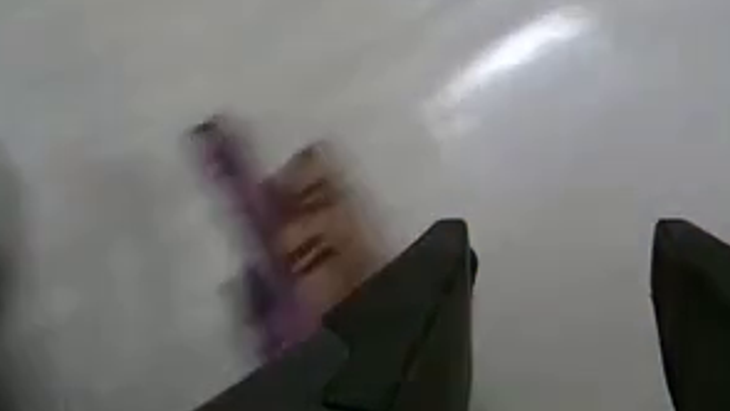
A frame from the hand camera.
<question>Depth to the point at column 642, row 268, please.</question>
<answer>about 0.170 meters</answer>
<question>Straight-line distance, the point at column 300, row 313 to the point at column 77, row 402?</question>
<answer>about 0.062 meters</answer>
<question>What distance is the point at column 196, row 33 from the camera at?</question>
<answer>about 0.201 meters</answer>
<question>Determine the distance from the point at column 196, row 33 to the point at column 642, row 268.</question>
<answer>about 0.120 meters</answer>
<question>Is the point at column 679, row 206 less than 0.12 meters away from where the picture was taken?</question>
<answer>no</answer>
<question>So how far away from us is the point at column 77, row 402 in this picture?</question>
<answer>about 0.214 meters</answer>
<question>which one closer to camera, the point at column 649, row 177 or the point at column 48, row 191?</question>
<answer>the point at column 649, row 177</answer>
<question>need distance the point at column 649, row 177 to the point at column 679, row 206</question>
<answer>about 0.009 meters</answer>
